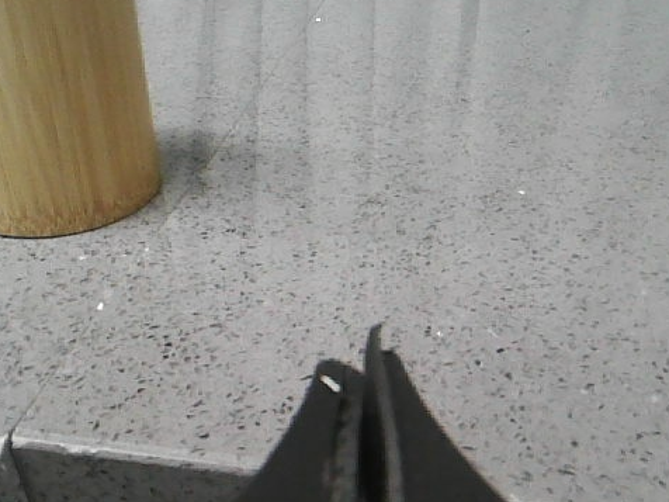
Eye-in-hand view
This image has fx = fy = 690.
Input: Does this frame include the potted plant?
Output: No.
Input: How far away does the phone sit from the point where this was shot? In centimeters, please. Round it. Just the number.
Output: Not in frame.
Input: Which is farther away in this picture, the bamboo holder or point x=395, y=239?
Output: point x=395, y=239
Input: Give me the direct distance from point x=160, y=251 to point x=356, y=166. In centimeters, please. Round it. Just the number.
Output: 11
